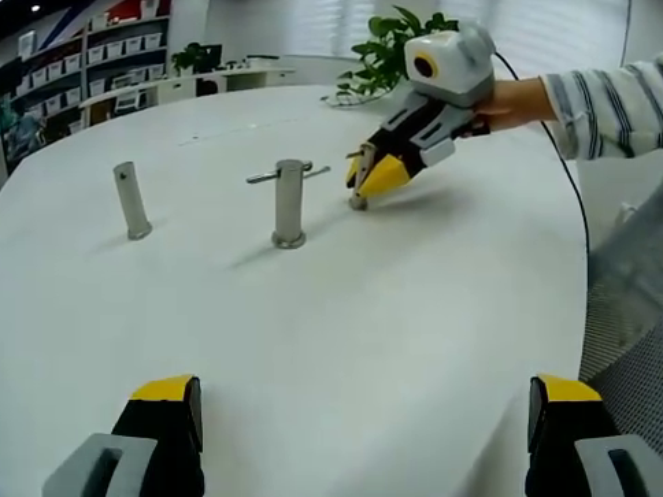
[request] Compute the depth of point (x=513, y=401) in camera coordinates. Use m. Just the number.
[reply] 0.125
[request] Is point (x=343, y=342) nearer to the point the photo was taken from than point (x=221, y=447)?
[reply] Nope.
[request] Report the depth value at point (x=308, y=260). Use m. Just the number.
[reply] 0.214
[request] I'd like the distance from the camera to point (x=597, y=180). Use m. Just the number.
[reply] 1.335
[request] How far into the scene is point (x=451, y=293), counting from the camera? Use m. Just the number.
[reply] 0.195
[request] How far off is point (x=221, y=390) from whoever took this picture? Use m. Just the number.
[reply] 0.127
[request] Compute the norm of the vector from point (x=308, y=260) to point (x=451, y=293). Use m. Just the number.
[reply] 0.107
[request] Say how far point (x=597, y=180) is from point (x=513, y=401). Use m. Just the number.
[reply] 2.187
